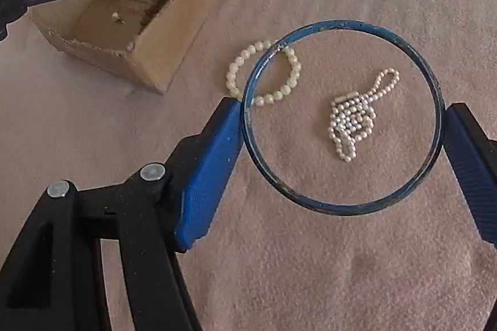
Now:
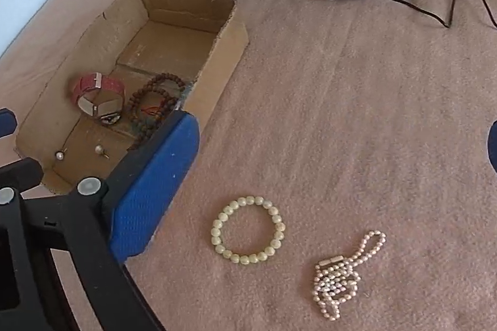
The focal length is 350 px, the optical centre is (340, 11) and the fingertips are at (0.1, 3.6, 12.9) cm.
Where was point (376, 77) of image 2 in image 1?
out of view
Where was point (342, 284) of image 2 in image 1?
[358, 120]
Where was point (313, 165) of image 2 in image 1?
[328, 13]
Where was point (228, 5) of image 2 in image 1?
out of view
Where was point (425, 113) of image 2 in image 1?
out of view
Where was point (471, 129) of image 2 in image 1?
out of view
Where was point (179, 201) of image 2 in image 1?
[195, 52]
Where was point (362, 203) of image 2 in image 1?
[376, 45]
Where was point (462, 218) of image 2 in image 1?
[471, 63]
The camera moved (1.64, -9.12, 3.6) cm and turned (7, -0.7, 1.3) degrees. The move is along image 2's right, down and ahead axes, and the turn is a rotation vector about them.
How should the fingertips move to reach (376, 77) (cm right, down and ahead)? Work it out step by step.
Match in image 1: out of view, so can't triangulate
Estimated depth ≈ 34.8 cm
Right of the camera = (x - centre x) · depth / focal length = (376 - 340) · 34.8 / 350 = 3.6 cm
Down from the camera = (y - centre y) · depth / focal length = (77 - 11) · 34.8 / 350 = 6.6 cm
From the fingertips = (right, down, depth) - fingertips = (3.6, 6.6, 34.8) - (0.1, 3.6, 12.9) = (3.5, 3.0, 21.9) cm
Between the fingers? no
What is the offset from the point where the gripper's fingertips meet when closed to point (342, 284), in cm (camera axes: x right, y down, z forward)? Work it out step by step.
Match in image 1: (358, 120)
Lens distortion: too large to triangulate
Estimated depth ≈ 19.8 cm
Right of the camera ≈ 0.1 cm
Down from the camera ≈ 19.8 cm
From the fingertips = (right, down, depth) - fingertips = (0.1, 19.8, 19.8) - (0.1, 3.6, 12.9) = (0.0, 16.2, 6.9) cm
Between the fingers? no
